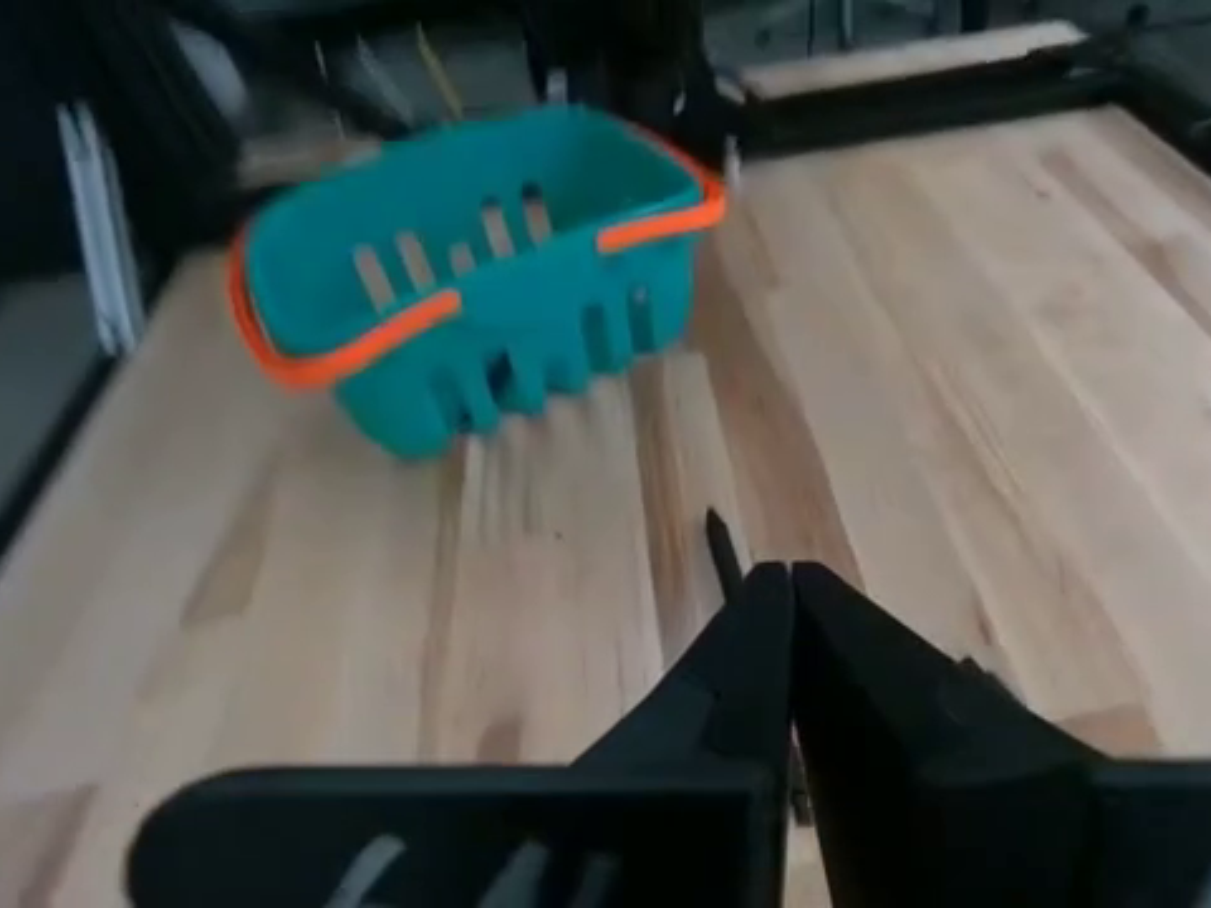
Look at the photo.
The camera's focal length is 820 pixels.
Please tell me the depth of the basket at (465, 276) as seen from the camera. Measure in millimetres. Number only.

347

From this photo, how wide is the basket at (465, 276) (millimetres)? Number only.

223

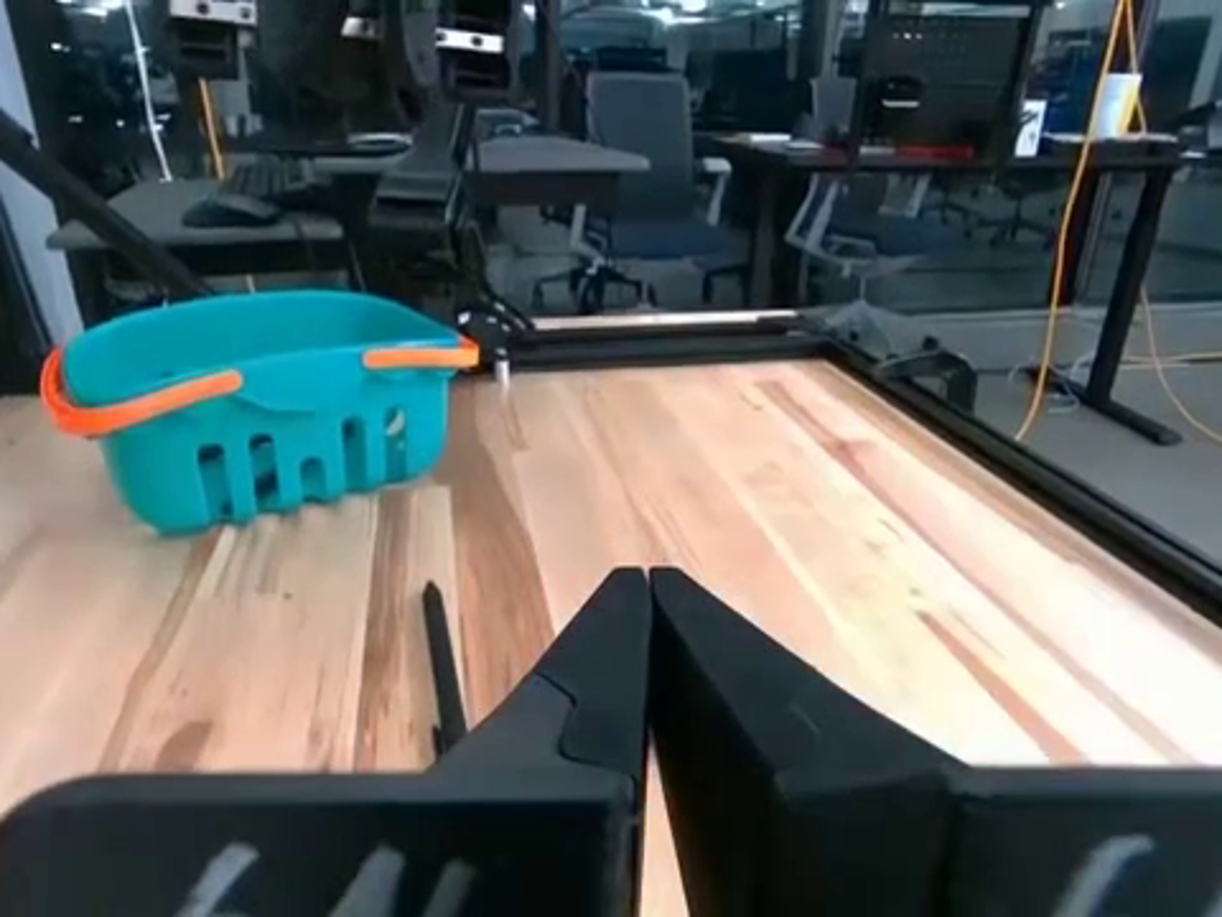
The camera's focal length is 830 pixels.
Please tell me the depth of the basket at (258, 398) as seen from the camera. Measure in millimetres. Number only.

432

